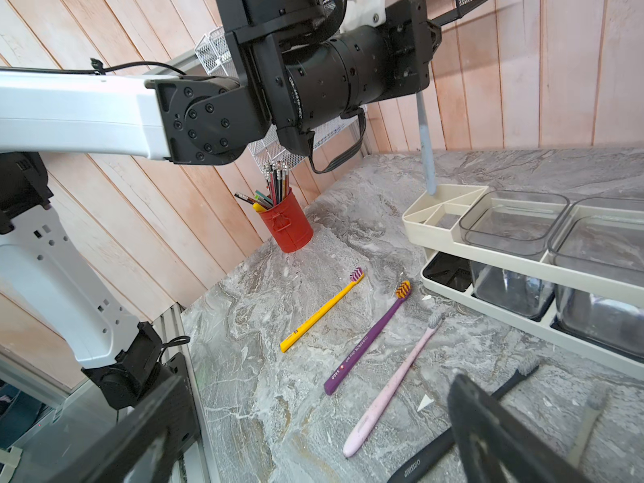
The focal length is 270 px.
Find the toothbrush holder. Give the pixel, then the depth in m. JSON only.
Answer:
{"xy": [434, 242], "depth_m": 0.321}

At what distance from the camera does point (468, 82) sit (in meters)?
0.595

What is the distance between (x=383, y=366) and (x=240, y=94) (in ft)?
1.038

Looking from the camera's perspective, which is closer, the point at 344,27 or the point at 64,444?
the point at 344,27

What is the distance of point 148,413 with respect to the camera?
7.6 centimetres

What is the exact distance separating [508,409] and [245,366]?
36.1 centimetres

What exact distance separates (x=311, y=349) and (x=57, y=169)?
615mm

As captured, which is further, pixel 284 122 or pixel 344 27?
pixel 344 27

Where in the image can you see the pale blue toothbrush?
(426, 146)

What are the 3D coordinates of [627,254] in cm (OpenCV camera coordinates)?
(23.3, 0.9, 20.8)

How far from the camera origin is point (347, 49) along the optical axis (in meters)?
0.203

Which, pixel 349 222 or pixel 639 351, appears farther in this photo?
pixel 349 222

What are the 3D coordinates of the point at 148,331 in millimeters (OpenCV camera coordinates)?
(-255, 123, 395)

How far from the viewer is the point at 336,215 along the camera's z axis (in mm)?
687

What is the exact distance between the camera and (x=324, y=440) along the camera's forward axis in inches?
12.10

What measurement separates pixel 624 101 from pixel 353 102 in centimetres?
51.0

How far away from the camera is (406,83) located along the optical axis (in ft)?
0.771

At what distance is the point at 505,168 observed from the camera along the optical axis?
512 millimetres

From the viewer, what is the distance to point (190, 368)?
50.5cm
